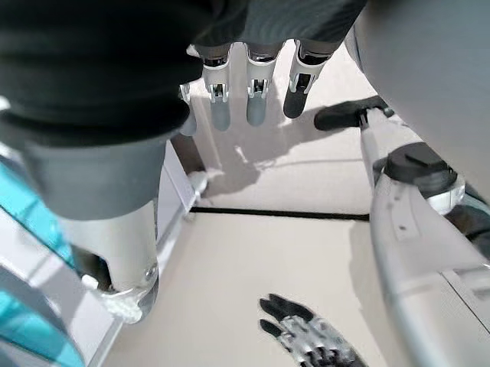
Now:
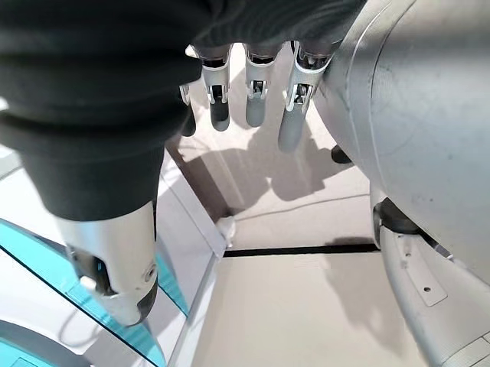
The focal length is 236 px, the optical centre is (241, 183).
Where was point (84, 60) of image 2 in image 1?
on the gripper
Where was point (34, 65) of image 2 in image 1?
on the gripper
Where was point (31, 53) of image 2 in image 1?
on the gripper
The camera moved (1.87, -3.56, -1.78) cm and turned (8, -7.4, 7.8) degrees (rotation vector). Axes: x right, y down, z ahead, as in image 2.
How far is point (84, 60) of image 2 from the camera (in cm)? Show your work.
In image 1: it moves with the camera, so can't triangulate
Depth ≈ 4.3 cm
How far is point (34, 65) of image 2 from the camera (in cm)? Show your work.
In image 1: it moves with the camera, so can't triangulate
Depth ≈ 4.2 cm
